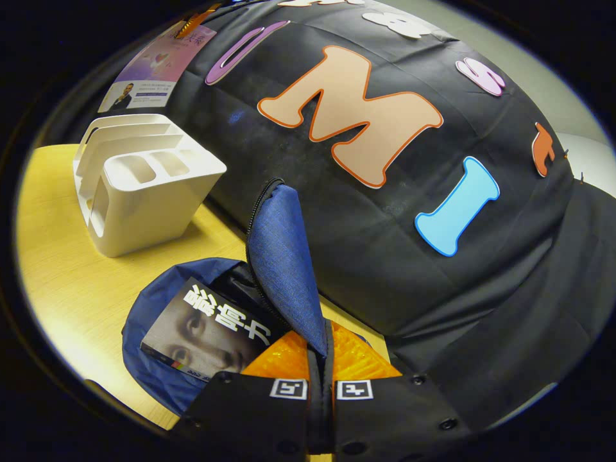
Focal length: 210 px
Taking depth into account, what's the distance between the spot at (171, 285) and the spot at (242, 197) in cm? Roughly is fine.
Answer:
About 35 cm.
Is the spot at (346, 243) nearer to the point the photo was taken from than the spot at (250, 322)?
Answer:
No.
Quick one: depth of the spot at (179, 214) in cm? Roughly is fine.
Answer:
About 32 cm.
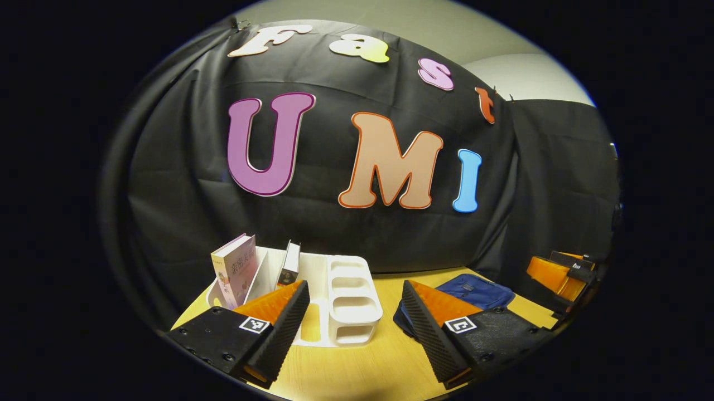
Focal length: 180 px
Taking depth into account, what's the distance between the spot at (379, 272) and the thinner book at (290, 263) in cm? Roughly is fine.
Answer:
About 43 cm.
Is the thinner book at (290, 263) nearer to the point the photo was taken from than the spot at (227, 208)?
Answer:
Yes.
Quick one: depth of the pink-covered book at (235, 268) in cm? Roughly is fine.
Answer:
About 26 cm.
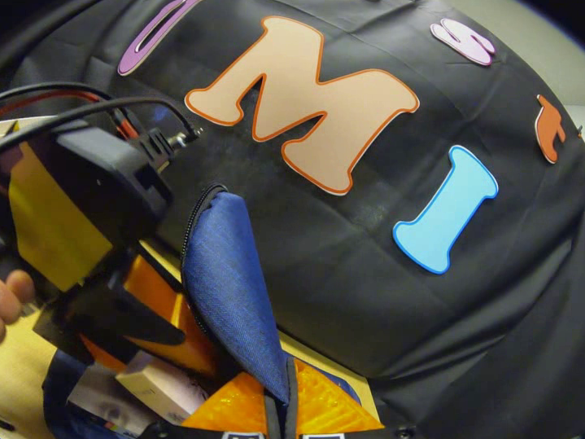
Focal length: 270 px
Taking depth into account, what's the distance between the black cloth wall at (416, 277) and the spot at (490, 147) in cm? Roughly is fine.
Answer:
About 37 cm.
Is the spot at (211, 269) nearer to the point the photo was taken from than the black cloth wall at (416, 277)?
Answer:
Yes.
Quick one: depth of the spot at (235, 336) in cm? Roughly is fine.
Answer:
About 9 cm.
